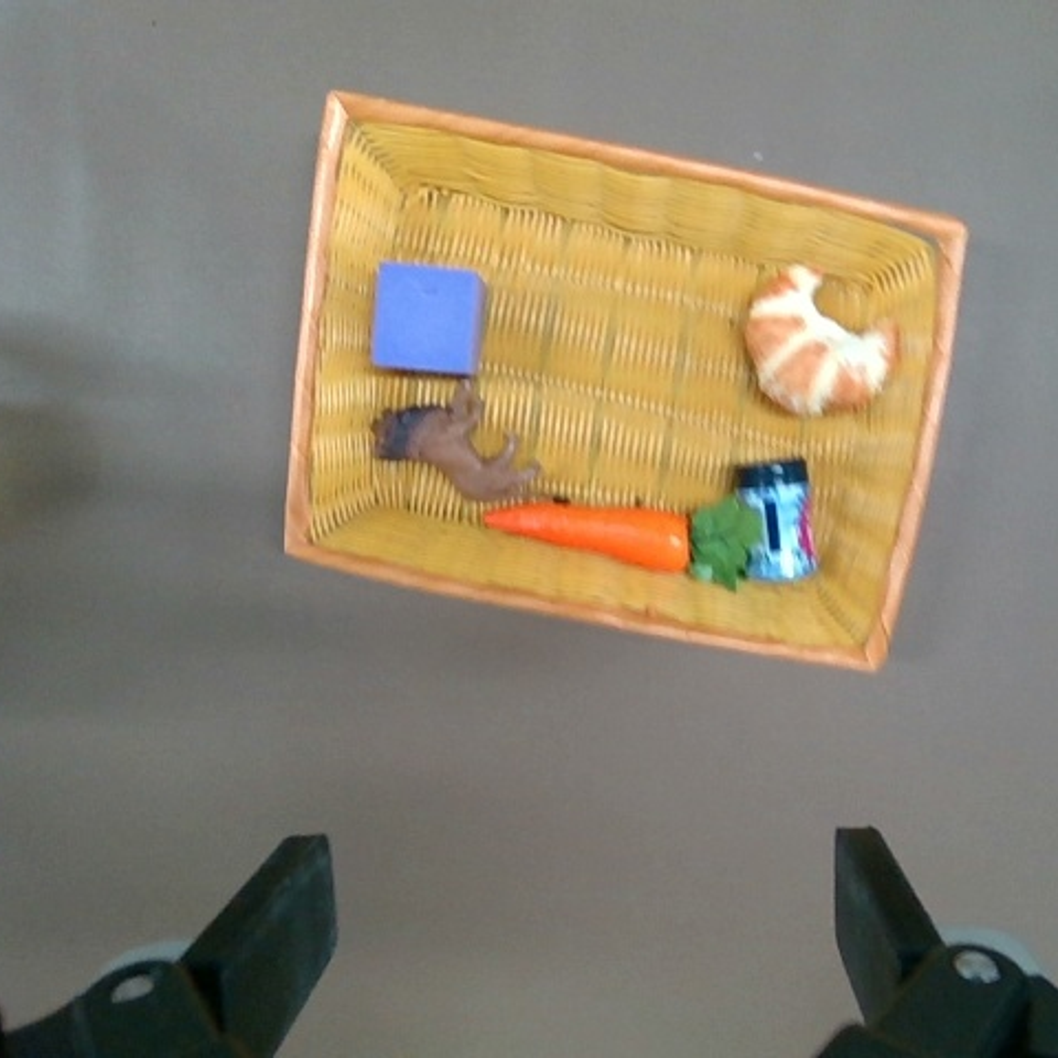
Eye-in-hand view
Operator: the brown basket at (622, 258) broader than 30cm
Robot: Yes.
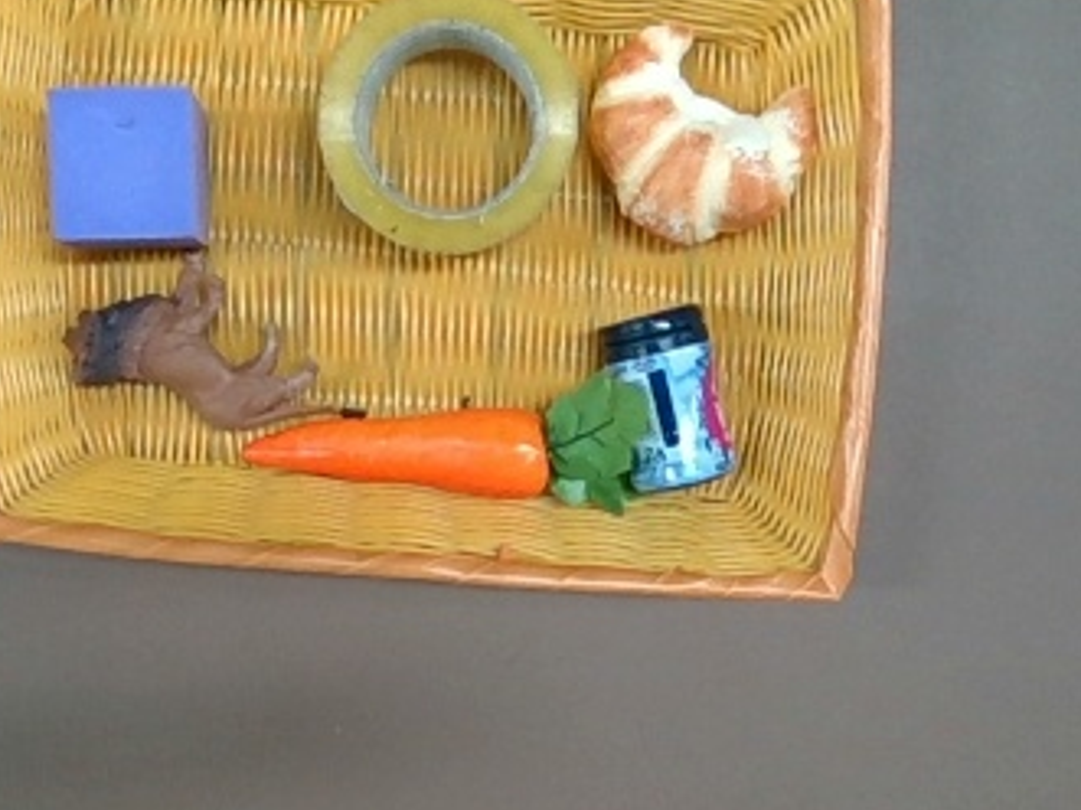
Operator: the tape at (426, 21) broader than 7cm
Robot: Yes.
